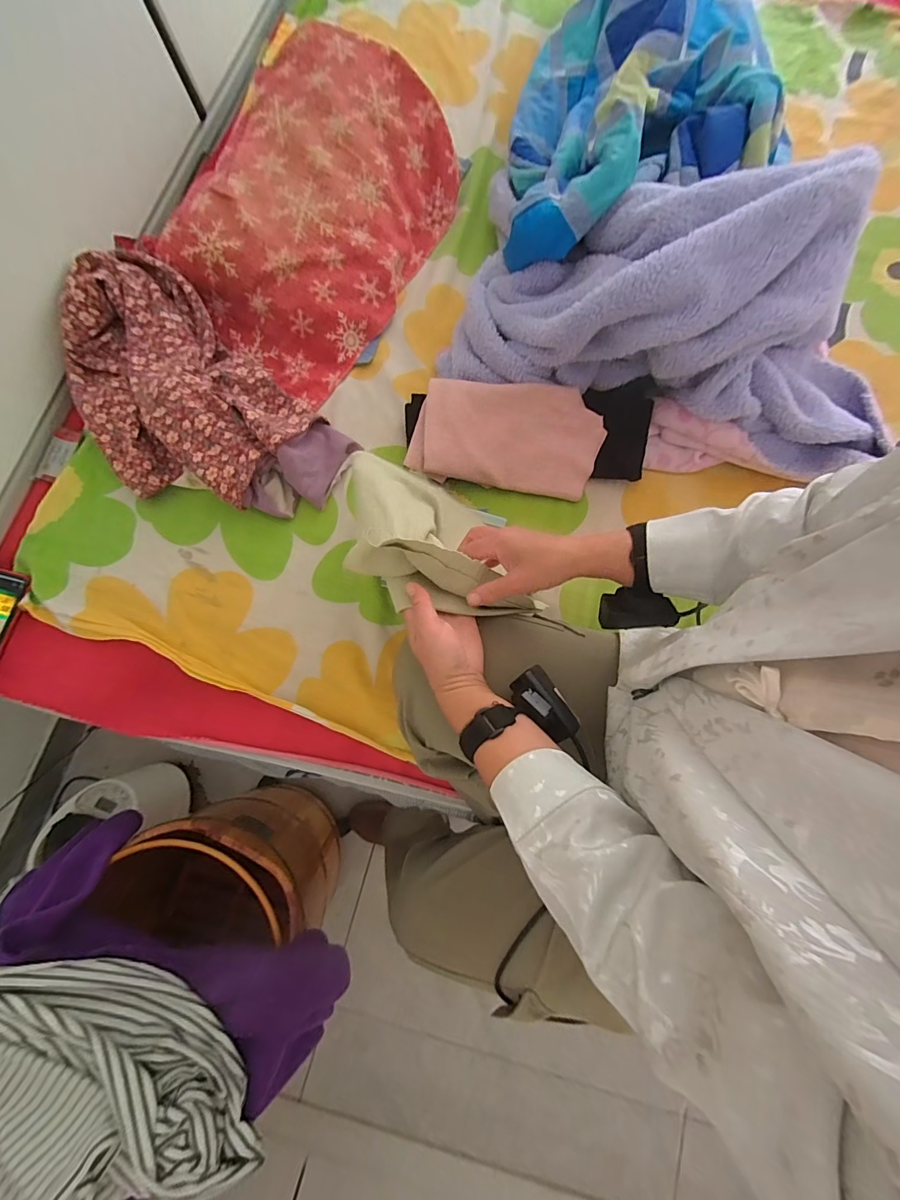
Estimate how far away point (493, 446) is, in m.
0.60
